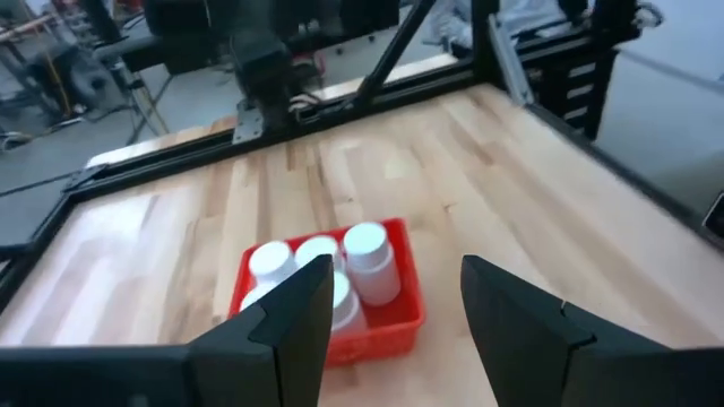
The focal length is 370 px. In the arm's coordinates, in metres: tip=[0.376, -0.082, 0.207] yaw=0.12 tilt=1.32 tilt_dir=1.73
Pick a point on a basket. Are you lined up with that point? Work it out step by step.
Basket: at (403, 300)
Spot straight below the gripper: below the picture
Offset right in the picture ≈ -0.010 m
Offset up in the picture ≈ 0.160 m
Picture right, in the arm's axes = (cos(yaw), sin(yaw)) = (cos(0.12), sin(0.12)) = (0.993, 0.120)
Picture up, in the arm's axes = (-sin(yaw), cos(yaw)) = (-0.120, 0.993)
Move = offset right × picture right + offset up × picture up = -0.010 × (0.993, 0.120) + 0.160 × (-0.120, 0.993) = (-0.029, 0.158) m
New position = tip + move = (0.376, -0.082) + (-0.029, 0.158) = (0.347, 0.076) m
Length of the move = √((-0.029)² + 0.158²) = 0.161 m
Lined up (within 0.02 m)? 0.161 ≥ 0.02, so no
